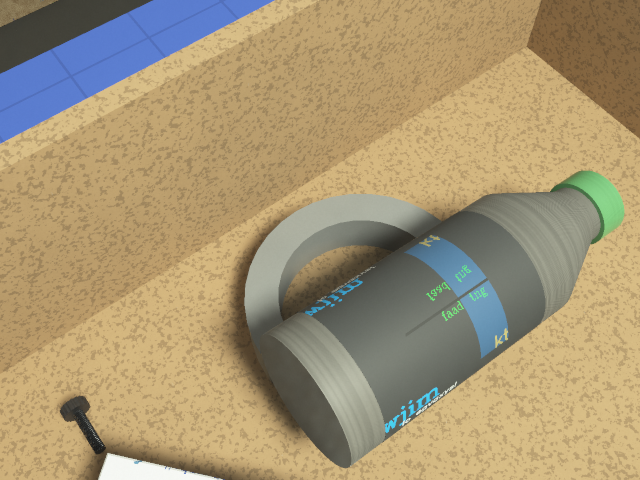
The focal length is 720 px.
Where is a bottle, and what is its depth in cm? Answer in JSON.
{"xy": [434, 312], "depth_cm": 25.2}
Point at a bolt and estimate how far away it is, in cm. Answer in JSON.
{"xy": [78, 415], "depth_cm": 31.1}
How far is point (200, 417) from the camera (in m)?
0.318
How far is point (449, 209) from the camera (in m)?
0.370
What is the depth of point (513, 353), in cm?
33.1
